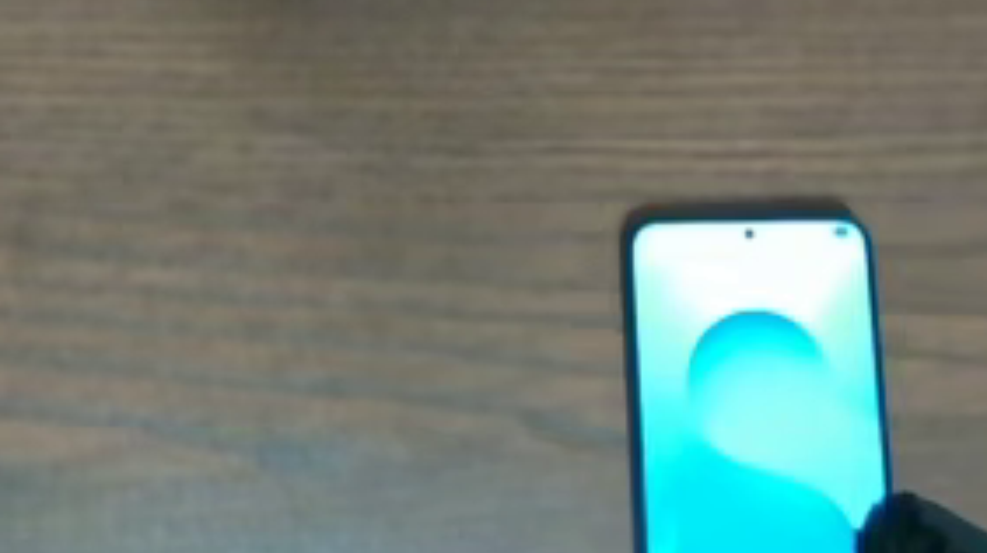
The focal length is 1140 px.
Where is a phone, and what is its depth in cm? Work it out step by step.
Position in the image: (754, 351)
Edge pixels: (636, 494), (887, 483)
Apparent size = √((887 - 636)² + (494 - 483)²) = 251 px
Physical size ≈ 7.4 cm
Depth = focal length · physical size / apparent size = 1140 · 7.4 / 251 = 33.6 cm
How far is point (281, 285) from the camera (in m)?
0.340
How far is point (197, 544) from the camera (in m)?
0.326
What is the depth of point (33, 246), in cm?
33.8
